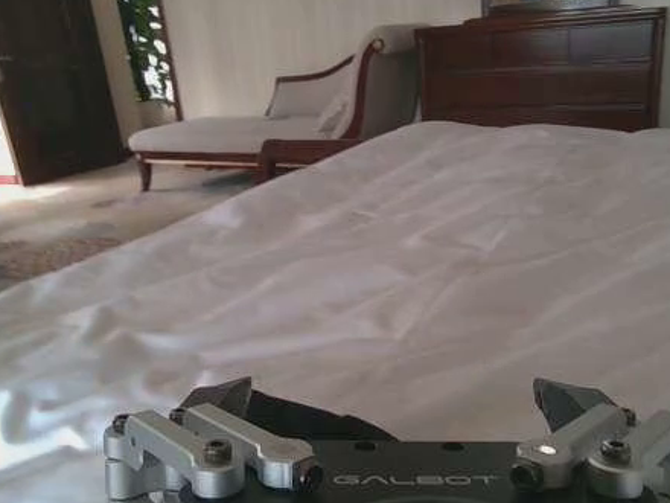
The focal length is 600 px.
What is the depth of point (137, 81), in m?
5.18
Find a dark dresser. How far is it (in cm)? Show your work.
Location: (580, 69)
Opposite edges: (421, 69), (660, 69)
Span in pixels = 660 − 421 = 239 px
Physical span ≈ 111.7 cm
Depth = focal length × physical span / span in pixels = 600 × 111.7 / 239 = 280.4 cm
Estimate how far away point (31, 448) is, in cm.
42.9
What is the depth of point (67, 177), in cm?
448.0
